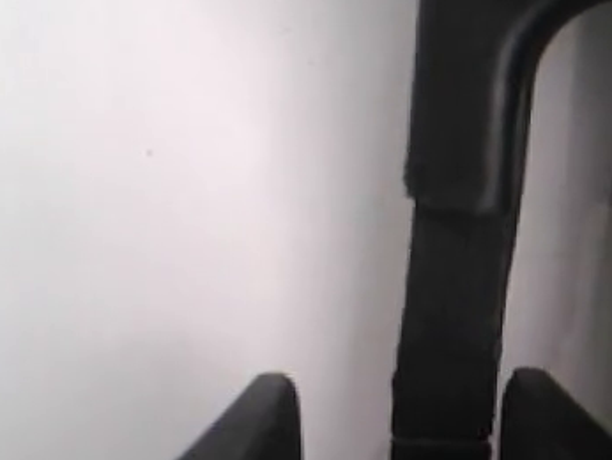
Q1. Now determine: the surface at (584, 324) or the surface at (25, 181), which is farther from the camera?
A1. That's the surface at (25, 181).

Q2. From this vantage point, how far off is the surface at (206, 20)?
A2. Maybe 147 mm.

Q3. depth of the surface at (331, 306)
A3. 145 mm.

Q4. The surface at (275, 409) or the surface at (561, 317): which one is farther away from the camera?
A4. My answer is the surface at (561, 317).

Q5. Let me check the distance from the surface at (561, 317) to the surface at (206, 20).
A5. Roughly 75 mm.

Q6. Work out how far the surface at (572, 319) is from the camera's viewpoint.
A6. Estimated at 131 mm.

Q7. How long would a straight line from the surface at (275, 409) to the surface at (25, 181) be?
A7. Somewhere around 81 mm.

